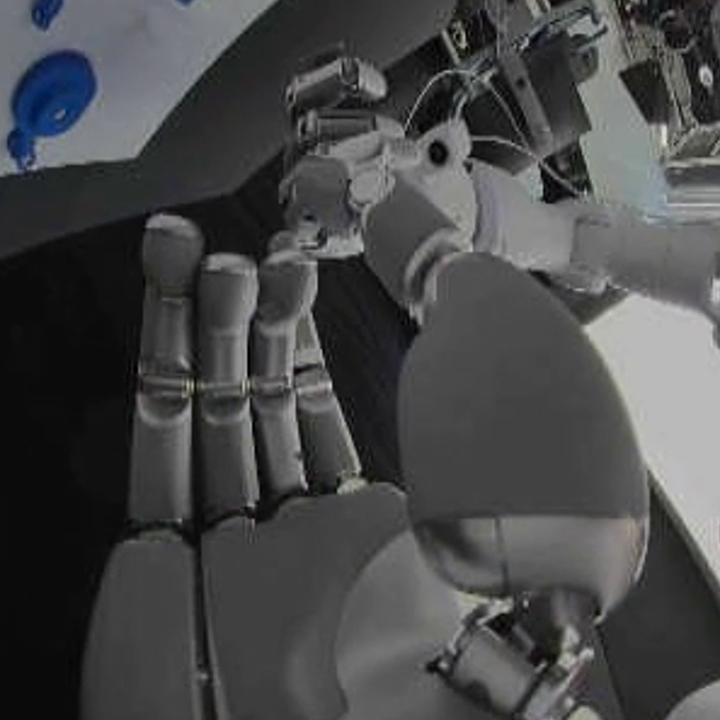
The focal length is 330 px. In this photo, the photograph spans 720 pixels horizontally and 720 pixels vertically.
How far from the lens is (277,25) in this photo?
25.5 centimetres

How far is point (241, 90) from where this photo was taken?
33.3 centimetres

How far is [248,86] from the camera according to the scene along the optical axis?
1.095 feet

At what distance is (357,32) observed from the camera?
0.366m

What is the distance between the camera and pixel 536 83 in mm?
912

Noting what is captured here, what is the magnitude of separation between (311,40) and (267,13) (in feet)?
0.370

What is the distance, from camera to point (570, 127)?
0.943 m

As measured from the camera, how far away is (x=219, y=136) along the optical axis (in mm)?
407

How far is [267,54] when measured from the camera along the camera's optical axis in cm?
29.6

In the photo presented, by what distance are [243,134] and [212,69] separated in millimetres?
213

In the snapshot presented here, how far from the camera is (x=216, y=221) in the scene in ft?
3.883

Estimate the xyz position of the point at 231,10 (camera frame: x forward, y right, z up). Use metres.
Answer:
(0.193, -0.110, 0.227)

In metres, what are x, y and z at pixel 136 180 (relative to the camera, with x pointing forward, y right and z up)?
(0.340, -0.295, 0.177)

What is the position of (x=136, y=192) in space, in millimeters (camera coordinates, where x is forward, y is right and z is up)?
(367, -315, 176)
